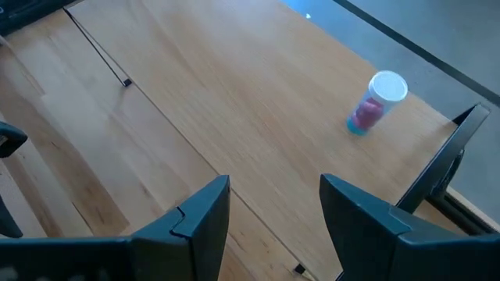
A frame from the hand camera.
Question: What's the lateral misalignment of the pink bottle seen at (375, 102) relative to the jaws? Tell me briefly.
Answer: Approximately 8.3 cm to the right.

Question: By how much should the gripper move forward to bring its tips level with the pink bottle seen at (375, 102)? Tell me briefly.
Answer: Estimated 9.7 cm.

Question: up or down, tool frame, gripper line to the pink bottle seen at (375, 102), how far
Tell me briefly.
Answer: Shift 1.5 cm up to line up.

